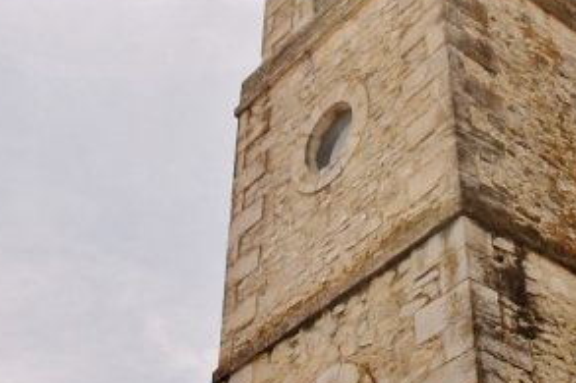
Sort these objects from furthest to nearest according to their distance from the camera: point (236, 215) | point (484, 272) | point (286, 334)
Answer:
point (236, 215) > point (286, 334) > point (484, 272)

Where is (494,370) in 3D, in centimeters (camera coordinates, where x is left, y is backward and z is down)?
(-116, -622, 100)

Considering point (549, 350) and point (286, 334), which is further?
point (286, 334)

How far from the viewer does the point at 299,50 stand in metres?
9.97

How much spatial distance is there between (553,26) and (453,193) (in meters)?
3.00

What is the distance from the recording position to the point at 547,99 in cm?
848

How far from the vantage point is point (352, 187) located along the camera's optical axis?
8160 mm

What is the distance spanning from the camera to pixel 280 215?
892cm

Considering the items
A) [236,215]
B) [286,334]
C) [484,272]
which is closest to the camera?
[484,272]

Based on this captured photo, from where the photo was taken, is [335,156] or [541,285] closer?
[541,285]

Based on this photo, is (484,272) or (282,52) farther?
(282,52)

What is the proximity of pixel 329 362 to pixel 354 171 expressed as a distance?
1577mm

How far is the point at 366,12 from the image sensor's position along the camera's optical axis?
30.4 ft

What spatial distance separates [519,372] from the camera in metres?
6.36

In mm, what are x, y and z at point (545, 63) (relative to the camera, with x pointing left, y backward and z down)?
(-2100, -8832, -1037)

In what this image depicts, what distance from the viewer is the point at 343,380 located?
709 cm

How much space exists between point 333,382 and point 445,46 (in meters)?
2.55

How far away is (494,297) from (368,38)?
3.19 metres

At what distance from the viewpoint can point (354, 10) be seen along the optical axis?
939cm

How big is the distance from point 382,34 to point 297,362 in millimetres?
2811

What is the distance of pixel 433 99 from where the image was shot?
7.75 metres

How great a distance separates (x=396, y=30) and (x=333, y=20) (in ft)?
3.46

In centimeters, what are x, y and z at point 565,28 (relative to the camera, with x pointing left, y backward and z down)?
(-242, -942, -142)
